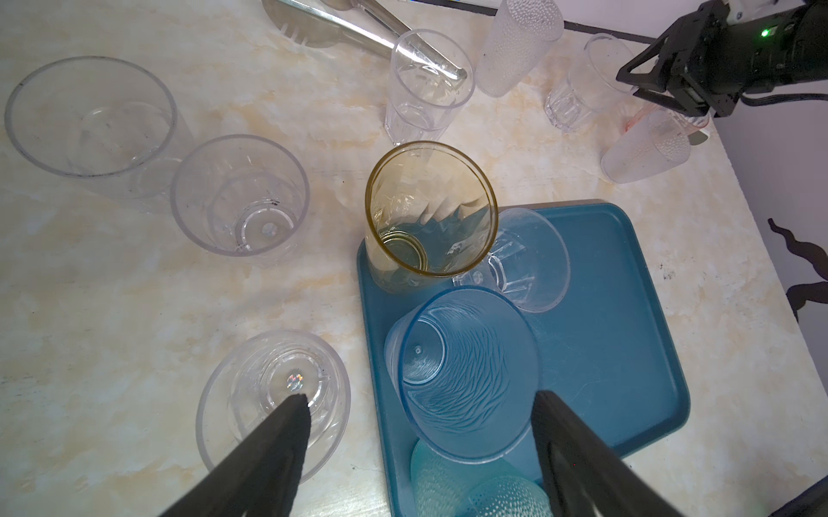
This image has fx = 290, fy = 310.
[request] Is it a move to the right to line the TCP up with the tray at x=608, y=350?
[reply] yep
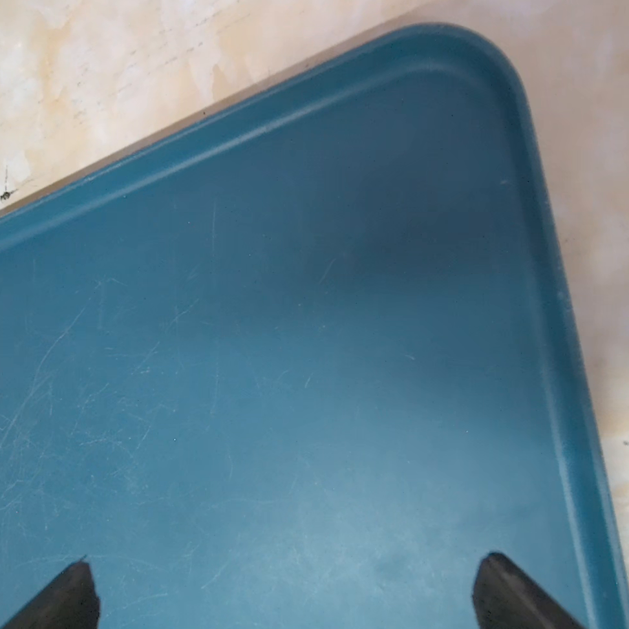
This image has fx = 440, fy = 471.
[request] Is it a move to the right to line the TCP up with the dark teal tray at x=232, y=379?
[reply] nope
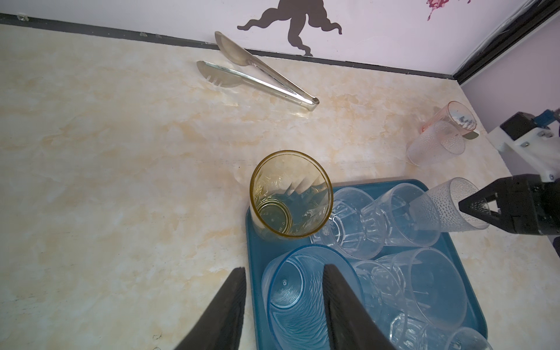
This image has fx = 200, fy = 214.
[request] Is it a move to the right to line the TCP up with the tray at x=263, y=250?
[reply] nope
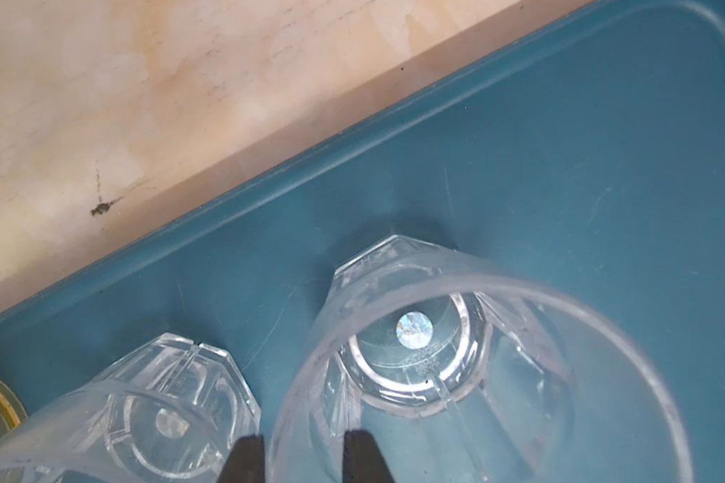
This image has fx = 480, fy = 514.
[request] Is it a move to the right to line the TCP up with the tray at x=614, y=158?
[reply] yep
